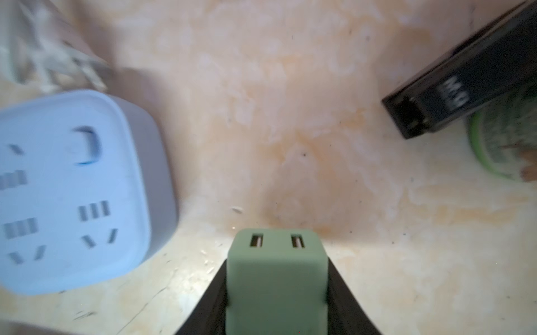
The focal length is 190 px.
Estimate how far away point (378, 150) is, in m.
0.124
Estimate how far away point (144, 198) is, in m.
0.099
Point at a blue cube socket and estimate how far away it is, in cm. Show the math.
Position in the image: (72, 188)
Opposite edges: (89, 90), (89, 284)
Span in pixels = 284 - 90 = 194 px
Actual span: about 9.8 cm
Distance from the camera = focal length * actual span / span in pixels = 190 * 9.8 / 194 = 9.6 cm
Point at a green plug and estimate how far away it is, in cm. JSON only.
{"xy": [276, 278], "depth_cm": 7.1}
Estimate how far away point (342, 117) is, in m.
0.124
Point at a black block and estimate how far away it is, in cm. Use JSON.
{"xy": [465, 78], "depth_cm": 8.7}
